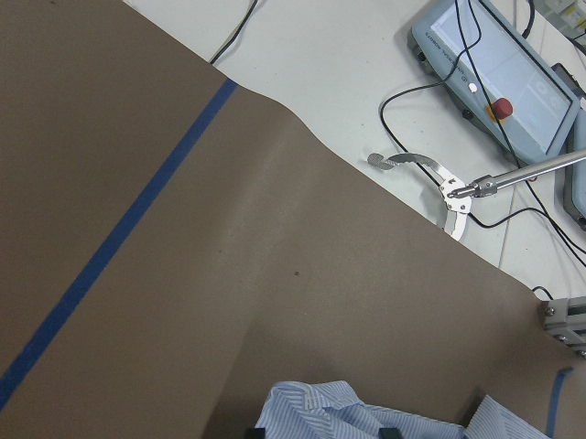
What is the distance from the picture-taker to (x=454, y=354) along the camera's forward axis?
358mm

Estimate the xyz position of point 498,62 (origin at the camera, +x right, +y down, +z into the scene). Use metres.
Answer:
(0.320, -0.249, 0.664)

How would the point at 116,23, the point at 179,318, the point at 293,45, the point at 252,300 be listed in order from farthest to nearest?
the point at 293,45 → the point at 116,23 → the point at 252,300 → the point at 179,318

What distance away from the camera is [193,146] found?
0.318 meters

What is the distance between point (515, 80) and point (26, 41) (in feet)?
2.167

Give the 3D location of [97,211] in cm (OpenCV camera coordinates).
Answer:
(-12.6, -0.7, 27.4)

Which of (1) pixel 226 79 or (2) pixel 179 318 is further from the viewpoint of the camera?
(1) pixel 226 79

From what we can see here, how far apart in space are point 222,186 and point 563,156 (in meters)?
0.556

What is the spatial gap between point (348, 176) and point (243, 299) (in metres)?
0.145

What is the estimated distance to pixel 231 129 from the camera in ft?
1.101

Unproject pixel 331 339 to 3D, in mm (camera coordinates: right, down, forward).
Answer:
(28, 87, 315)

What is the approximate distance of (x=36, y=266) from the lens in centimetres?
25.0

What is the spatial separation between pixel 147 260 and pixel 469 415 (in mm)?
281

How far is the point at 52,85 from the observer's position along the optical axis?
288 millimetres

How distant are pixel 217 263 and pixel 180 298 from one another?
35 millimetres

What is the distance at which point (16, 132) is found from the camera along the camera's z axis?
26.9cm

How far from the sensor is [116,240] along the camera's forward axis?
10.77 inches

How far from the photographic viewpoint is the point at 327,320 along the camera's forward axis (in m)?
0.319

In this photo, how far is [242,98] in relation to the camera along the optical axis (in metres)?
0.349

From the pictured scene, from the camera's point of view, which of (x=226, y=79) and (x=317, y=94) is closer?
(x=226, y=79)

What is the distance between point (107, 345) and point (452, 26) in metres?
0.637

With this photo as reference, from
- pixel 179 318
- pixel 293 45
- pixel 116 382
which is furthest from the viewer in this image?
pixel 293 45

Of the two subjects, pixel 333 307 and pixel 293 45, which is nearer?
pixel 333 307
